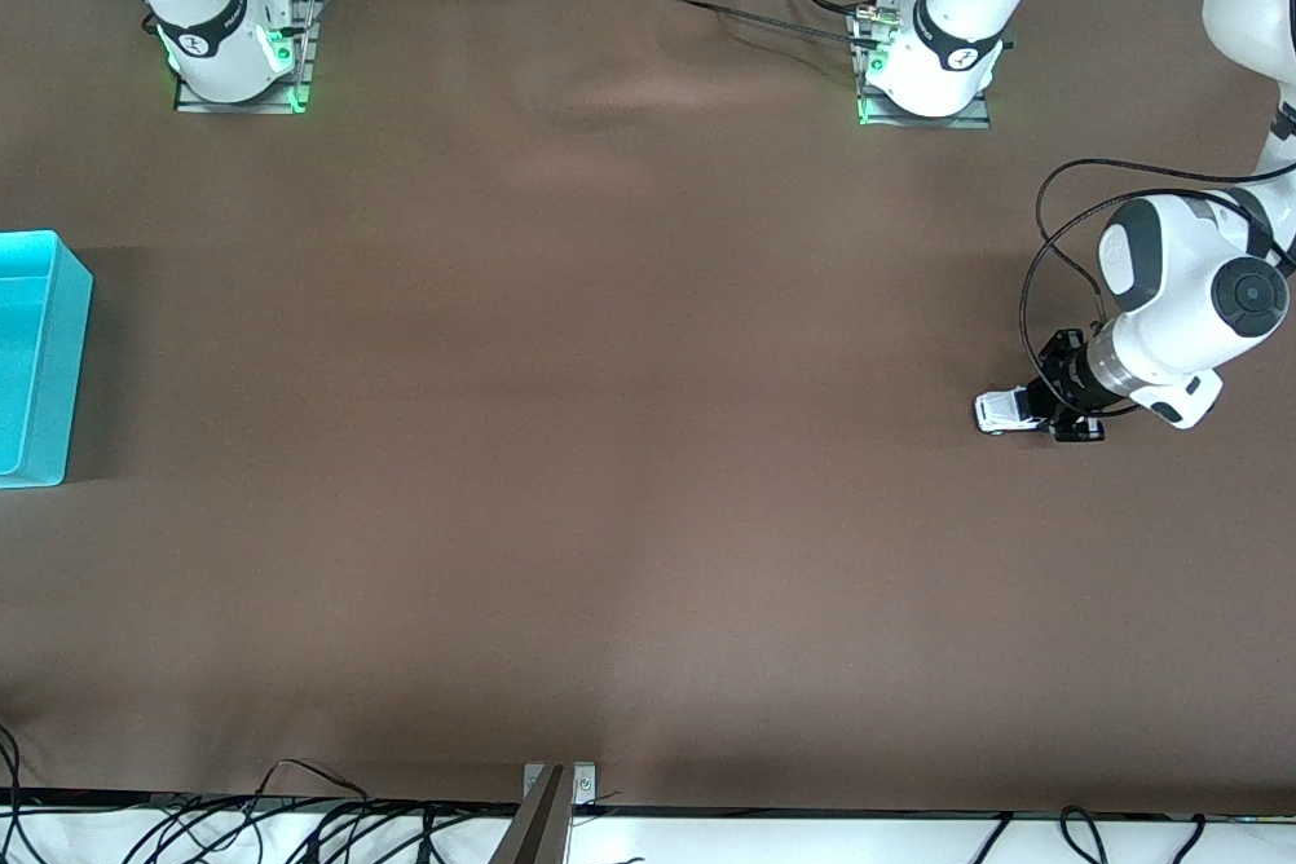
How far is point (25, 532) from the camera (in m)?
1.05
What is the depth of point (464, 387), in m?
1.11
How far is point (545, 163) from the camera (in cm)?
121.3
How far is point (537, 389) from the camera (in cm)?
111.0
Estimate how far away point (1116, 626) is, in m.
1.02
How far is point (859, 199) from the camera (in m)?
1.20
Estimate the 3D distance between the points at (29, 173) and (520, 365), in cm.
77.6
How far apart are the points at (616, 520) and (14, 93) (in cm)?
110.1
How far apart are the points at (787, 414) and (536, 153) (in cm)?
51.4
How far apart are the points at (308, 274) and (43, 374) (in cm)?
34.6
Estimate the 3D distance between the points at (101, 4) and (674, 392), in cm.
107.9
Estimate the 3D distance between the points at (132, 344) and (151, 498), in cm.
21.8
